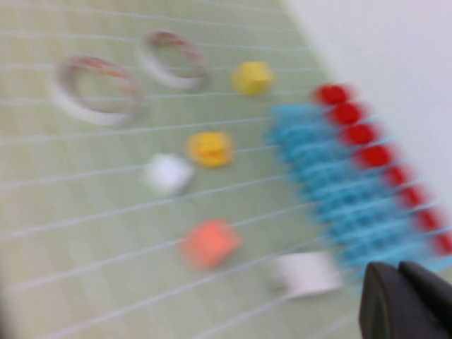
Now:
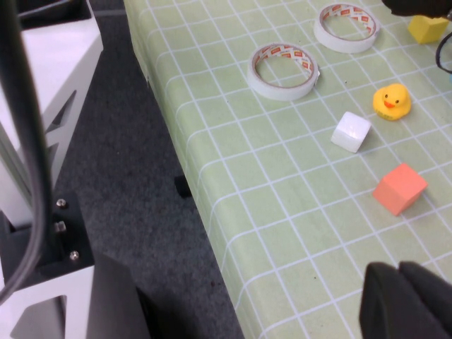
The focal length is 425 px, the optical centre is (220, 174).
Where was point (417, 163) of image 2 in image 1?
[226, 215]
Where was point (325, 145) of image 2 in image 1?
[135, 185]
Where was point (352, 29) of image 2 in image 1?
[179, 63]
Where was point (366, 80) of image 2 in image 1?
[187, 119]
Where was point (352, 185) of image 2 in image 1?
[158, 234]
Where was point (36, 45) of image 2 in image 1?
out of view
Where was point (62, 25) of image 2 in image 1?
out of view
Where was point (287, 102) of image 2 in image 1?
[97, 127]
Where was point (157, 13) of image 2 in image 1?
out of view
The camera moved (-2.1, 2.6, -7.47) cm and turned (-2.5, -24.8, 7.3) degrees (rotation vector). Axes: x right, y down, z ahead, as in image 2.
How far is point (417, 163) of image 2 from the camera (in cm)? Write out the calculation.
Same point in image 1: (226, 215)
Lens distortion: small
Corrected for the turn = (226, 215) rotated by (2.5, 24.8, -7.3) degrees = (428, 186)
Shift in y = 186 - 163 = 23 px
Pixels from centre = 186 - 174 = 12 px
Depth = (focal length * move down - pixels from centre * move ahead) / shift = (425 * 2.6 - 12 * (-7.47)) / 23 = (1105 - (-89.64)) / 23 = 1194.64 / 23 = 51.9 cm
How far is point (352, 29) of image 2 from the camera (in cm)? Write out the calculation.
Same point in image 1: (179, 63)
Lens distortion: small
Corrected for the turn = (179, 63) rotated by (2.5, 24.8, -7.3) degrees = (352, 31)
Shift in y = 31 - 29 = 2 px, too small to triangulate
Depth ~ 64.4 cm
